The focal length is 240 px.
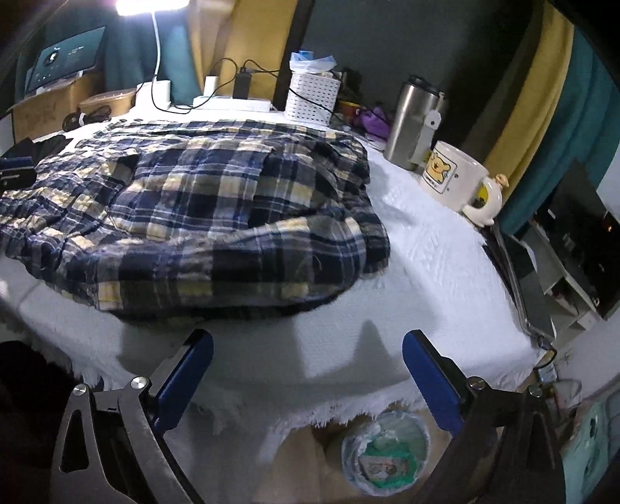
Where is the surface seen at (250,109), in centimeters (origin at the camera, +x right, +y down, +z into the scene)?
(-13.5, -36.7, 46.4)

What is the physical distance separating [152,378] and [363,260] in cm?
12.4

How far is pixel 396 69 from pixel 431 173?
1.353 feet

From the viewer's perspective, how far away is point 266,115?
458 mm

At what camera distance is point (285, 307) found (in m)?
0.141

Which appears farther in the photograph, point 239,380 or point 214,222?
point 214,222

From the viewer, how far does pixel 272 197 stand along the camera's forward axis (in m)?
0.162

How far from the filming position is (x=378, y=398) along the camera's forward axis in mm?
116

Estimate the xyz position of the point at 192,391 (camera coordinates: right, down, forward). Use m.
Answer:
(-0.047, 0.053, 0.080)

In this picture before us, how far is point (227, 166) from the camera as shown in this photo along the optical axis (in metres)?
0.158

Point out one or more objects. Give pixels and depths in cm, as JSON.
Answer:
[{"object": "bin", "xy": [384, 454], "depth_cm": 45.0}, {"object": "steel tumbler", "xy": [411, 124], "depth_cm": 31.8}, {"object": "pants", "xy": [202, 202], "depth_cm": 15.3}, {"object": "cream mug", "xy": [453, 182], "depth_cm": 28.2}]

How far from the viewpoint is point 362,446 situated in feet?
1.491

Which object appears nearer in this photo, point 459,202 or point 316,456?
point 459,202

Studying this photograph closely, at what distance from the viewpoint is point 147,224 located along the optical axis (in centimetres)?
14.1

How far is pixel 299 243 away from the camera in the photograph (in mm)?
122

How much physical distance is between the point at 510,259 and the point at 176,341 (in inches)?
13.47

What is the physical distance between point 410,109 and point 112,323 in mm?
452

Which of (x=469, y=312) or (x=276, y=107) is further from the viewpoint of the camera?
(x=276, y=107)
